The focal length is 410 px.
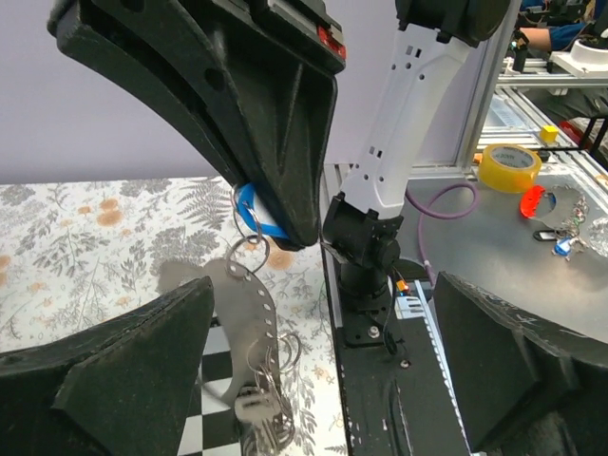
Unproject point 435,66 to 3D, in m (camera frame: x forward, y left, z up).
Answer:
(0.382, -0.126, 0.153)

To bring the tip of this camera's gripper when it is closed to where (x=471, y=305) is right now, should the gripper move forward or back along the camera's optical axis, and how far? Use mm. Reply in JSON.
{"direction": "back", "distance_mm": 40}

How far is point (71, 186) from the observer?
765mm

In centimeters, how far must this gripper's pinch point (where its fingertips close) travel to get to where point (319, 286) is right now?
43.1

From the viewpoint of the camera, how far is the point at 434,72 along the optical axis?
1.261ft

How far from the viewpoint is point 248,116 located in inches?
6.41

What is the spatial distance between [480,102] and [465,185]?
152mm

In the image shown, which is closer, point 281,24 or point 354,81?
point 281,24

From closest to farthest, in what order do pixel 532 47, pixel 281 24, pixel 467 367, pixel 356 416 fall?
pixel 467 367, pixel 281 24, pixel 356 416, pixel 532 47

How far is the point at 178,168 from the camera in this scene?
2.589ft

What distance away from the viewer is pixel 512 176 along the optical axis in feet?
2.363

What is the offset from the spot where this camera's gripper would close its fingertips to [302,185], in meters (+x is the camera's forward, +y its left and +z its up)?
(0.034, 0.007, 0.039)

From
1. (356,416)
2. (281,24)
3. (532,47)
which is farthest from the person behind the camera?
(532,47)

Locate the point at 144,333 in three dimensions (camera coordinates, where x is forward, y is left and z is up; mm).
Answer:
(96, 37, -25)

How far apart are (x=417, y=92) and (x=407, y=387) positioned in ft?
1.049

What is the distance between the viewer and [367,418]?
43.2 cm

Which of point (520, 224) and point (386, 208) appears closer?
point (386, 208)

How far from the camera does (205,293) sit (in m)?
0.140

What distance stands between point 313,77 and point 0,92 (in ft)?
2.365

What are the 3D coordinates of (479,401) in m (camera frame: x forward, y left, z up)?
(0.103, -0.046, -0.046)

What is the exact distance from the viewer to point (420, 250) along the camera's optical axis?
627 mm

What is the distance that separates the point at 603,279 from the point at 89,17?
69.3cm

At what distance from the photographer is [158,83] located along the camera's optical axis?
156 mm

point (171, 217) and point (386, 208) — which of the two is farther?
point (171, 217)

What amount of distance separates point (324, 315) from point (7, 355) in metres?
0.375

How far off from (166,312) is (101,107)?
2.346ft

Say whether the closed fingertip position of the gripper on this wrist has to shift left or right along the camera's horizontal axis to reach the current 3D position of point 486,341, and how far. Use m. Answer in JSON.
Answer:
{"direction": "right", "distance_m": 0.039}
